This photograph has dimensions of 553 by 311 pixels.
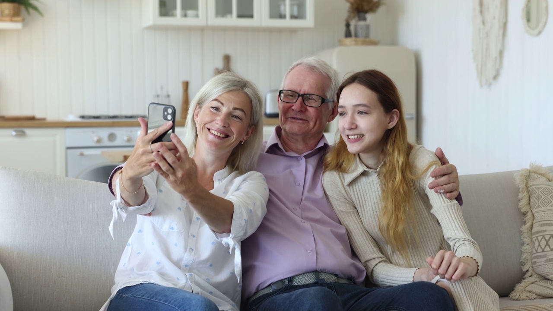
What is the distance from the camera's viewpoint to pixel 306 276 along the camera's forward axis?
1635 millimetres

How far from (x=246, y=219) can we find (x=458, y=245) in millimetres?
605

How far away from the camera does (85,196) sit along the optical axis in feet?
5.80

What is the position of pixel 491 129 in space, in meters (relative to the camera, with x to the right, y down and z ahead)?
(1.30, -0.16, 3.40)

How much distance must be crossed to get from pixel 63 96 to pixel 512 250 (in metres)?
3.43

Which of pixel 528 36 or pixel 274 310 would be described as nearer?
pixel 274 310

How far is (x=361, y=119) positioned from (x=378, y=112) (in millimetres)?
58

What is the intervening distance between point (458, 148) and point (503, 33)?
0.88 metres

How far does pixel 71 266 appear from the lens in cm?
169

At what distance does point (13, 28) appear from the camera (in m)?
4.00

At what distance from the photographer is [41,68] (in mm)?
4203

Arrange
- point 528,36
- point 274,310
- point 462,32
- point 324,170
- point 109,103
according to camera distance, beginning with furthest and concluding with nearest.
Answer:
point 109,103 > point 462,32 > point 528,36 > point 324,170 > point 274,310

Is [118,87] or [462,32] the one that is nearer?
[462,32]

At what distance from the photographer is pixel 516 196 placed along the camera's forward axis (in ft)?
6.93

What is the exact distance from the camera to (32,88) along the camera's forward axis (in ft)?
13.8

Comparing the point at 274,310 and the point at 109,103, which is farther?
the point at 109,103

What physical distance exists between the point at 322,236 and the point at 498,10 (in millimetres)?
2156

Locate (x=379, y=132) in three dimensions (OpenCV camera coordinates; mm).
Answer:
(321, -72, 1755)

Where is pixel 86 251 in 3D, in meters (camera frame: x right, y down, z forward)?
(-0.58, 0.29, 1.72)

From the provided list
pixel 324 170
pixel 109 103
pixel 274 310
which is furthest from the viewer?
pixel 109 103

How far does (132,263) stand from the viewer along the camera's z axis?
1.54m

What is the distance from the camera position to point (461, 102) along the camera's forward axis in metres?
3.73

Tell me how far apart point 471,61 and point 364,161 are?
2.10 metres
